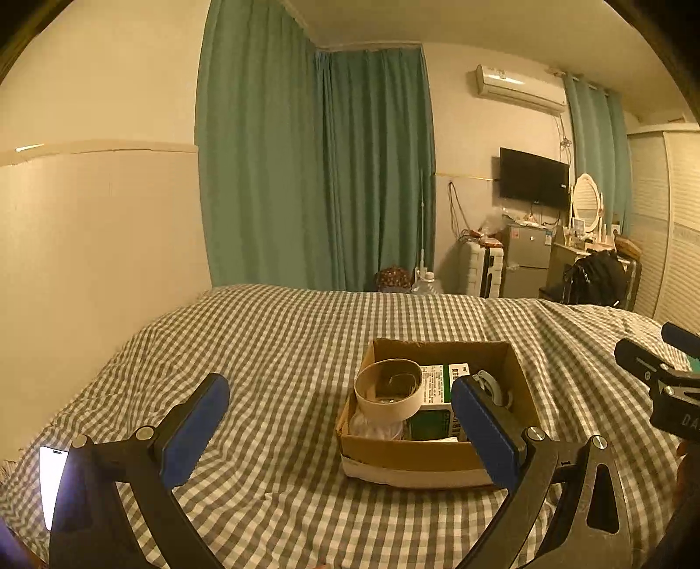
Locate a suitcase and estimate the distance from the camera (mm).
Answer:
(481, 269), 1792 mm

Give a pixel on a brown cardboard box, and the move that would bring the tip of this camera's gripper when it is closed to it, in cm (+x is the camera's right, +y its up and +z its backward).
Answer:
[407, 451], offset (5.6, -10.6, -7.6)

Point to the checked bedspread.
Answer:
(285,350)

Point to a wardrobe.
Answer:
(670, 228)

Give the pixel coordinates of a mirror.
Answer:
(586, 210)

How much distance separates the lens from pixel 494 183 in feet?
5.794

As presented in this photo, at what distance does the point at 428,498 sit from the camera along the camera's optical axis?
22.4 centimetres

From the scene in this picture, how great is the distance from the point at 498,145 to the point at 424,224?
928mm

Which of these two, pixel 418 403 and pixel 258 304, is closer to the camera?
pixel 418 403

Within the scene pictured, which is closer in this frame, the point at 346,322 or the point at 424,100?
the point at 346,322

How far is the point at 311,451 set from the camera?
0.297 metres

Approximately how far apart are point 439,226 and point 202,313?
1.979m

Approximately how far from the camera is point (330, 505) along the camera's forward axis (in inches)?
8.86

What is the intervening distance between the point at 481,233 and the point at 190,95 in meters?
2.114

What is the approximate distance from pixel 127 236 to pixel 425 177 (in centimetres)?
195.2

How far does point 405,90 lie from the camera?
160.4 centimetres

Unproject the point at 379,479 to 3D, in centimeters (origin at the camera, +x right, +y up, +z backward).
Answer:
(3.6, -19.6, -23.5)

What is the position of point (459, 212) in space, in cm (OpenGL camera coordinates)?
(92.1, 65.5, -197.0)

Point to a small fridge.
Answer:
[527, 261]

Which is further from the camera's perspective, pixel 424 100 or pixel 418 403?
pixel 424 100

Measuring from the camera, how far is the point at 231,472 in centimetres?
25.4

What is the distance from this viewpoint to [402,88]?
1.596 m

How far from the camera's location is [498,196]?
70.35 inches
